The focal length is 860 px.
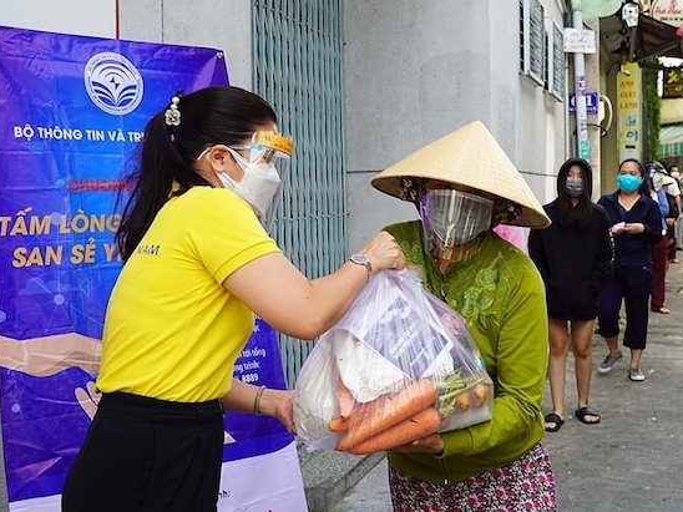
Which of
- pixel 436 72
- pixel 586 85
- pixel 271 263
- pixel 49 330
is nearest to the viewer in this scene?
pixel 271 263

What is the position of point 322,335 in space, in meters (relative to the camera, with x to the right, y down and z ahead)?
(-0.05, 0.19, 2.09)

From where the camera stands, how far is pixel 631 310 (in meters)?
7.19

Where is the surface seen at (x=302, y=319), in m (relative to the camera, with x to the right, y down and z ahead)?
(-0.08, 0.13, 1.79)

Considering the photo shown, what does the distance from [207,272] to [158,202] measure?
28 cm

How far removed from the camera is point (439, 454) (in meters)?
2.10

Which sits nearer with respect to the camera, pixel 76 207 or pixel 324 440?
pixel 324 440

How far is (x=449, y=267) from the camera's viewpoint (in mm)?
2375

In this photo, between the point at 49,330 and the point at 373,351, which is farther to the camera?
the point at 49,330

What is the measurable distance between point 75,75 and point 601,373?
5.95 meters

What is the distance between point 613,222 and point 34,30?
540 cm

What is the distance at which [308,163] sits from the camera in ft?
17.9

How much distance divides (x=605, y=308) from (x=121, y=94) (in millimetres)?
5023

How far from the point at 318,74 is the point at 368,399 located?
402cm

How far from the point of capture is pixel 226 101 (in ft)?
6.49

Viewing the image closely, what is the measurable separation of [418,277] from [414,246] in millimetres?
240

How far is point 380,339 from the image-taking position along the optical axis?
6.60 feet

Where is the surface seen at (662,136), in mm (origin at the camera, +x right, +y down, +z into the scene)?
(11931, -4448, 31858)

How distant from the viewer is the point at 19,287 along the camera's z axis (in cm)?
285

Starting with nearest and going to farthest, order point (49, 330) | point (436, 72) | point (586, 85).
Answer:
point (49, 330)
point (436, 72)
point (586, 85)

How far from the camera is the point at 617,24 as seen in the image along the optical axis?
14485mm

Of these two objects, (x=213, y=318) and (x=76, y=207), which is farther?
(x=76, y=207)

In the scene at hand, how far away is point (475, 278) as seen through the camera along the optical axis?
232 cm
